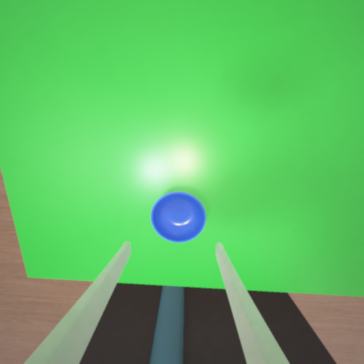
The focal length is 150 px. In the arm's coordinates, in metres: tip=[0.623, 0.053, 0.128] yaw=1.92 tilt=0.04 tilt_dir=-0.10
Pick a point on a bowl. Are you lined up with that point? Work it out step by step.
Bowl: pixel (178, 217)
Where the gripper would land: (178, 212)
Gap right in the image: about 0.001 m
Gap up in the image: about -0.010 m
Image right, in the arm's axes = (cos(yaw), sin(yaw)) = (cos(1.92), sin(1.92)) = (-0.342, 0.940)
Image up, in the arm's axes = (-sin(yaw), cos(yaw)) = (-0.940, -0.342)
Move = gap right * image right + gap up * image up = 0.001 * (-0.342, 0.940) + (-0.010) * (-0.940, -0.342) = (0.009, 0.004) m
New position = tip + move = (0.623, 0.053) + (0.009, 0.004) = (0.632, 0.057) m
Distance to move = sqrt(0.009^2 + 0.004^2) = 0.010 m
Lined up (within 0.02 m)? 0.010 < 0.02, so yes
